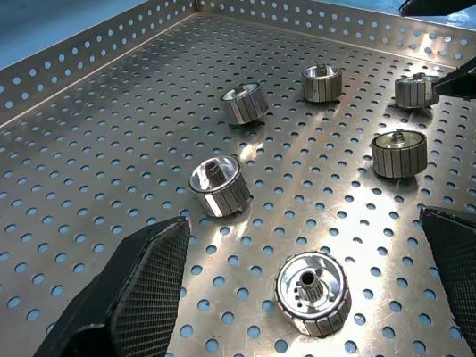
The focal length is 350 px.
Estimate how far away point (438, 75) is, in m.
0.359
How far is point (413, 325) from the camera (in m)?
0.182
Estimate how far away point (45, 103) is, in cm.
32.2
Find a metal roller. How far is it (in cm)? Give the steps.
Position in the image: (400, 150)
Opposite edges: (373, 155), (426, 153)
Apparent span = sqrt((426 - 373)^2 + (155 - 153)^2) = 53 px
Real span: about 3.6 cm
Distance from the camera = focal length * real span / apparent span = 350 * 3.6 / 53 = 23.8 cm
